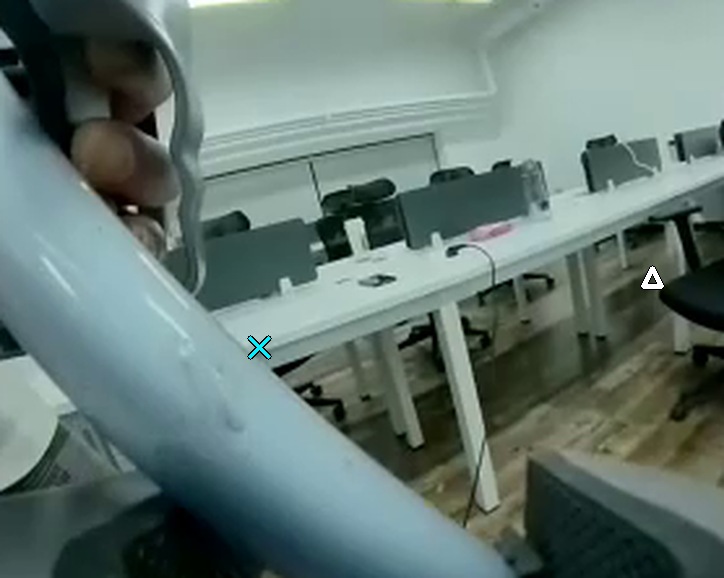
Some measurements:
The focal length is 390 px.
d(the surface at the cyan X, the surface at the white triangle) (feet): 9.8
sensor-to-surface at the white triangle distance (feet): 8.4
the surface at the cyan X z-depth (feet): 2.9
